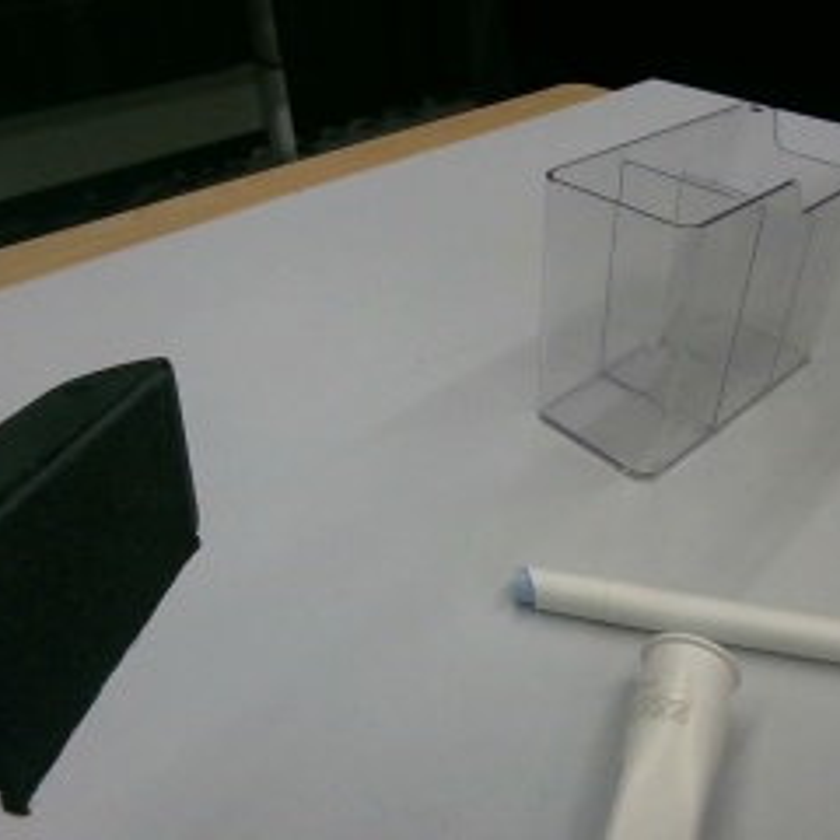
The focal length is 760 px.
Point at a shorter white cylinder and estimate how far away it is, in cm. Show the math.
Position in the image: (673, 726)
Endpoints: (629, 732), (722, 751)
Size in the image = √((722 - 629)² + (751 - 732)²) = 95 px
Real size ≈ 2.3 cm
Distance = focal length × real size / size in the image = 760 × 2.3 / 95 = 18.4 cm
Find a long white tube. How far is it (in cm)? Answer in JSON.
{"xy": [764, 624], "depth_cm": 22.5}
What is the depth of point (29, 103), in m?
1.611
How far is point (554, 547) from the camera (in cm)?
26.1
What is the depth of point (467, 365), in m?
0.346
